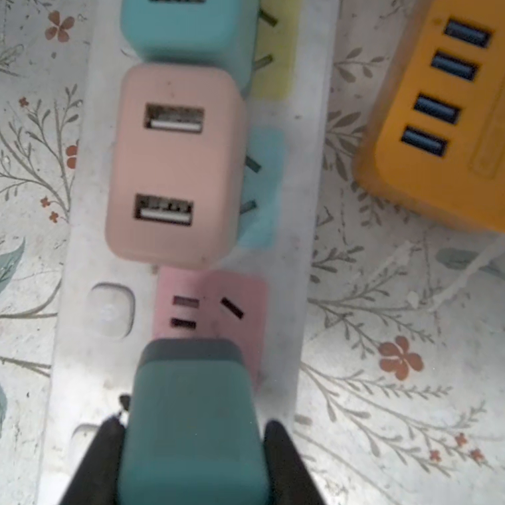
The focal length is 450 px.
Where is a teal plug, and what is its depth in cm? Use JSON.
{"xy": [194, 494], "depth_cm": 7.3}
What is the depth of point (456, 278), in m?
0.155
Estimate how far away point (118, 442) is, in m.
0.085
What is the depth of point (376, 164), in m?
0.132
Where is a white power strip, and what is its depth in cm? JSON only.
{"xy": [109, 287], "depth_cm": 14.4}
